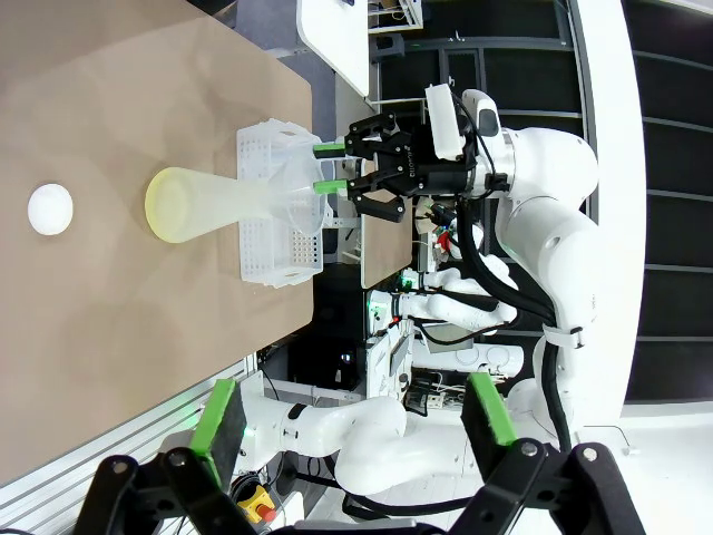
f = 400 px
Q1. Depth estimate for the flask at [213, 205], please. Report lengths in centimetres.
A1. About 61 cm.

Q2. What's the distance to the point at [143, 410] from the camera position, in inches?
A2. About 18 in.

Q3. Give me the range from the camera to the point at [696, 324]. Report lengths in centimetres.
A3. About 389 cm.

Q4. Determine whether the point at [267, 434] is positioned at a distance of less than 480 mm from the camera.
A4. No.

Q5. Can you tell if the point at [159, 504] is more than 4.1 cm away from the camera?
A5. Yes.

